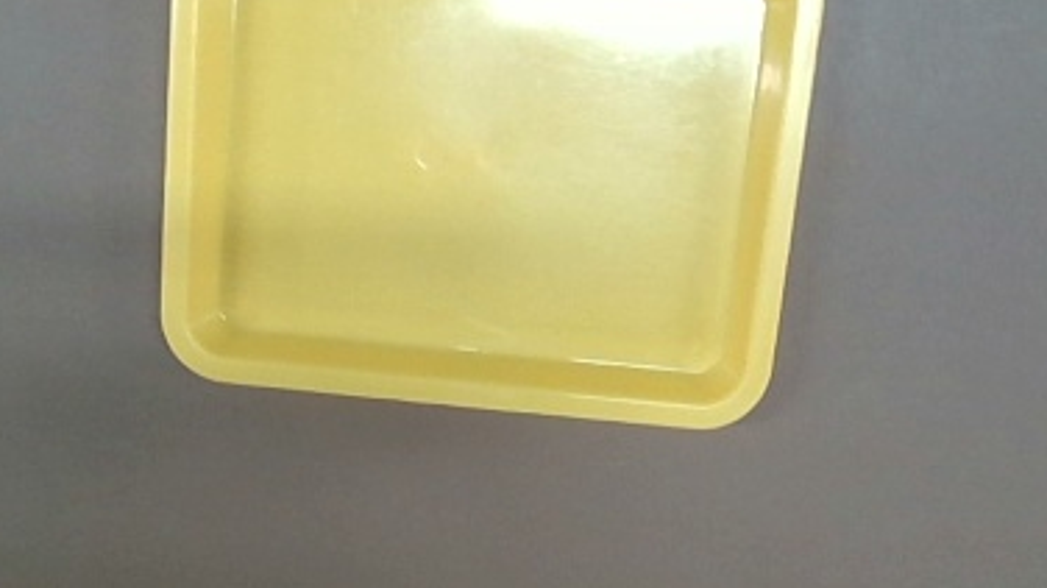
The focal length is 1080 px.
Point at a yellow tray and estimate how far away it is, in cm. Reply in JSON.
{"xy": [488, 140], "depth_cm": 58.8}
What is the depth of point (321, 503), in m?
0.629
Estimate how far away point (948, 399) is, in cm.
60.6
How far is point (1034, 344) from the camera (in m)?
0.598
